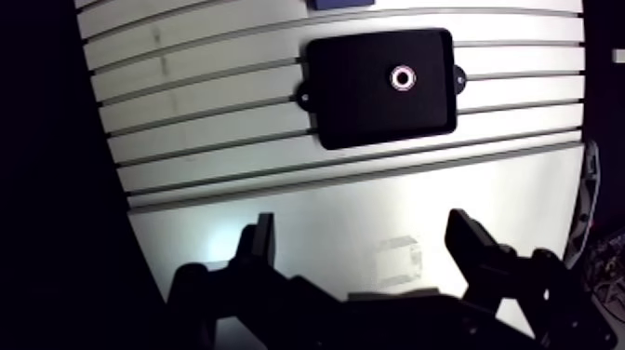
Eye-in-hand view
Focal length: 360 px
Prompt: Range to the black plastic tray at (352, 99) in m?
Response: roughly 0.466 metres

